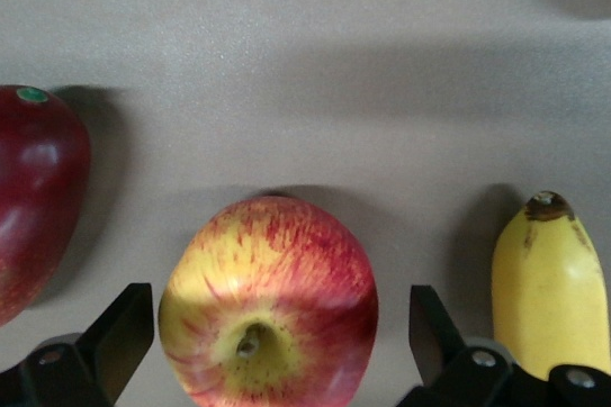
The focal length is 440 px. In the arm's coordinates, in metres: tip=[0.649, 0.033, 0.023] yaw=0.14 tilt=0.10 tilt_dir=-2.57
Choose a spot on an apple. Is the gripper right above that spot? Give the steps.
Apple: at (268, 303)
Going straight down, the gripper lands at: (281, 309)
Error right in the picture ≈ 0.002 m
Error up in the picture ≈ 0.021 m
Picture right, in the arm's axes = (cos(yaw), sin(yaw)) = (cos(0.14), sin(0.14)) = (0.990, 0.140)
Picture up, in the arm's axes = (-sin(yaw), cos(yaw)) = (-0.140, 0.990)
Move = error right × picture right + error up × picture up = 0.002 × (0.990, 0.140) + 0.021 × (-0.140, 0.990) = (-0.001, 0.021) m
Goal = tip + move = (0.649, 0.033) + (-0.001, 0.021) = (0.648, 0.054) m
Distance to move = √((-0.001)² + 0.021²) = 0.021 m
Lined up (within 0.02 m)? 0.021 ≥ 0.02, so no
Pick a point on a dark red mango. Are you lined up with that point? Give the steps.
Dark red mango: at (1, 196)
Going straight down, the gripper lands at: (281, 309)
Error right in the picture ≈ -0.090 m
Error up in the picture ≈ 0.048 m
Picture right, in the arm's axes = (cos(yaw), sin(yaw)) = (cos(0.14), sin(0.14)) = (0.990, 0.140)
Picture up, in the arm's axes = (-sin(yaw), cos(yaw)) = (-0.140, 0.990)
Move = error right × picture right + error up × picture up = -0.090 × (0.990, 0.140) + 0.048 × (-0.140, 0.990) = (-0.096, 0.035) m
Goal = tip + move = (0.649, 0.033) + (-0.096, 0.035) = (0.553, 0.068) m
Distance to move = √((-0.096)² + 0.035²) = 0.102 m
Lined up (within 0.02 m)? 0.102 ≥ 0.02, so no
